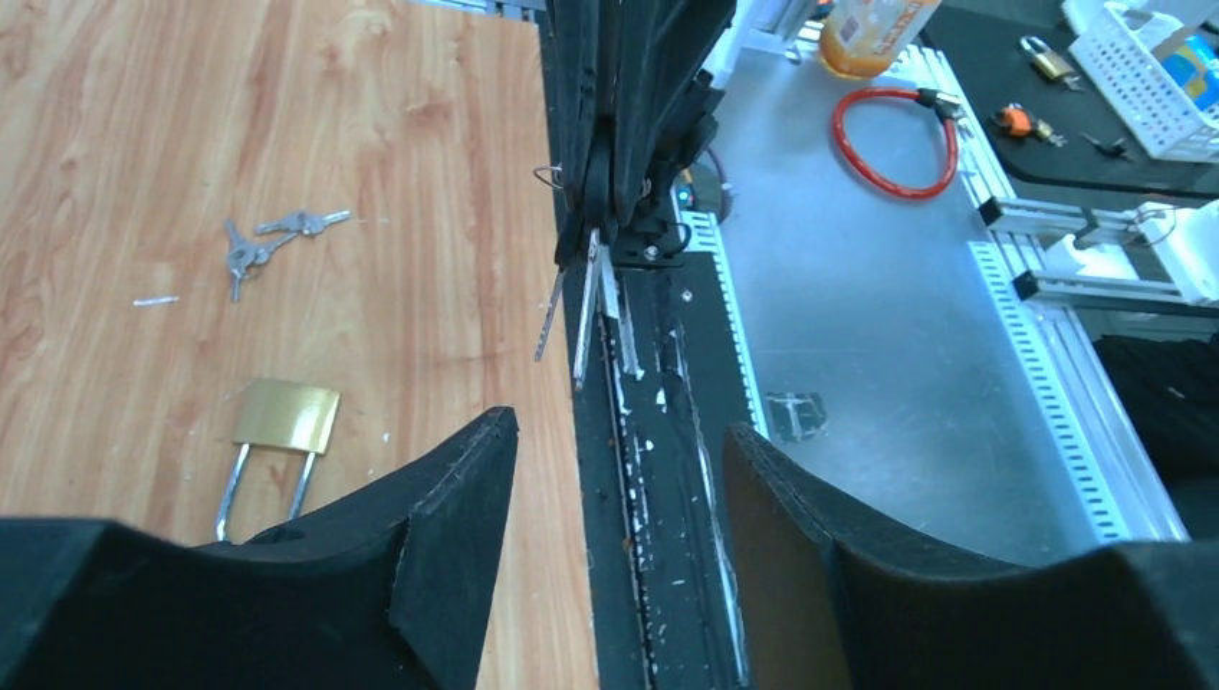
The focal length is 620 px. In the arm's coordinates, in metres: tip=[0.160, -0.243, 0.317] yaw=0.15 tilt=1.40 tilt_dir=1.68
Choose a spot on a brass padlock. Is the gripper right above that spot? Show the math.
Brass padlock: pixel (285, 417)
Going straight down, the gripper lands at: (502, 601)
Gap right in the image ≈ -0.155 m
Gap up in the image ≈ 0.102 m
Image right, in the arm's axes = (cos(yaw), sin(yaw)) = (cos(0.15), sin(0.15)) = (0.989, 0.149)
Image up, in the arm's axes = (-sin(yaw), cos(yaw)) = (-0.149, 0.989)
Move = gap right * image right + gap up * image up = -0.155 * (0.989, 0.149) + 0.102 * (-0.149, 0.989) = (-0.168, 0.078) m
Target = tip + move = (0.160, -0.243) + (-0.168, 0.078) = (-0.008, -0.165) m
Length of the move = sqrt((-0.168)^2 + 0.078^2) = 0.185 m
Lined up (within 0.02 m)? 0.185 >= 0.02, so no
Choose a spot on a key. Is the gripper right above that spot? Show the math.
Key: pixel (302, 222)
Going straight down, the gripper lands at: (502, 601)
Gap right in the image ≈ -0.189 m
Gap up in the image ≈ 0.269 m
Image right, in the arm's axes = (cos(yaw), sin(yaw)) = (cos(0.15), sin(0.15)) = (0.989, 0.149)
Image up, in the arm's axes = (-sin(yaw), cos(yaw)) = (-0.149, 0.989)
Move = gap right * image right + gap up * image up = -0.189 * (0.989, 0.149) + 0.269 * (-0.149, 0.989) = (-0.227, 0.238) m
Target = tip + move = (0.160, -0.243) + (-0.227, 0.238) = (-0.067, -0.005) m
Length of the move = sqrt((-0.227)^2 + 0.238^2) = 0.329 m
Lined up (within 0.02 m)? 0.329 >= 0.02, so no
